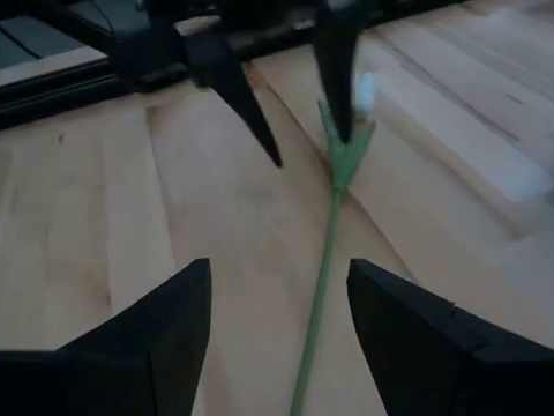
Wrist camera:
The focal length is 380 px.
### Find the depth of point (x=106, y=17).
68.4 centimeters

### quick q: point (x=486, y=127) under 15 centimeters from the cam?
No

### quick q: point (x=499, y=336) under 4 centimeters from the cam?
No

